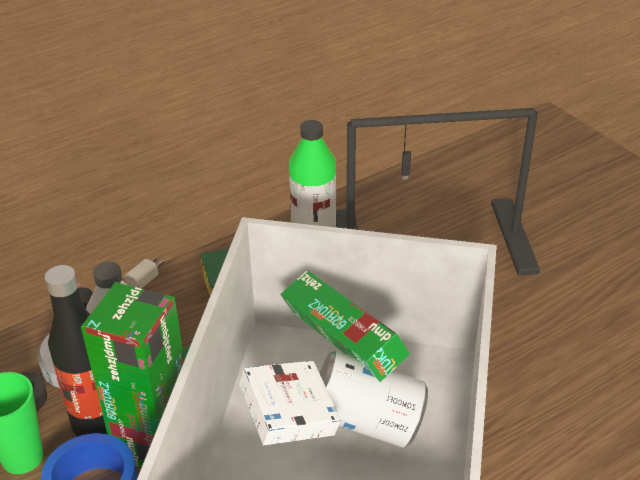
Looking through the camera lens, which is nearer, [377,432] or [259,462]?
[377,432]

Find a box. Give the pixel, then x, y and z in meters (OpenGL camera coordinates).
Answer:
[345, 325], at (0.027, -0.092, -1.015)

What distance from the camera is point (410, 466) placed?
1052mm

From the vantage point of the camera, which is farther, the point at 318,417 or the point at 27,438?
the point at 27,438

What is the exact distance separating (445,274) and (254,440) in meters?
0.293

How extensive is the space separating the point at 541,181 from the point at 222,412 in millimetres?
647

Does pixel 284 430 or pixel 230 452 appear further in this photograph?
pixel 230 452

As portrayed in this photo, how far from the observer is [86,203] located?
2.664 meters

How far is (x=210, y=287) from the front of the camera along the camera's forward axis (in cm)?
123.7

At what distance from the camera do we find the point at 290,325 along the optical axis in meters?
1.218

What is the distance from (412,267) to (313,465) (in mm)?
255

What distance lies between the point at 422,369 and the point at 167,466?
0.380 metres

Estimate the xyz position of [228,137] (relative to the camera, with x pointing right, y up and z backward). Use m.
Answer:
(-0.281, 0.315, -2.908)

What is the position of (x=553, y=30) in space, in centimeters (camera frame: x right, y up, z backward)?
(84.0, 75.4, -340.5)

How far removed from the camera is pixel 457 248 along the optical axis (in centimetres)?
108.5

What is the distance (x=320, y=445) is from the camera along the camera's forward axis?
1.076 meters

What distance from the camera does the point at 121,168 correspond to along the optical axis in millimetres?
2791

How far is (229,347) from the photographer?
1099mm

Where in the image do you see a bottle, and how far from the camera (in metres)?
(72, 353), 0.997 metres
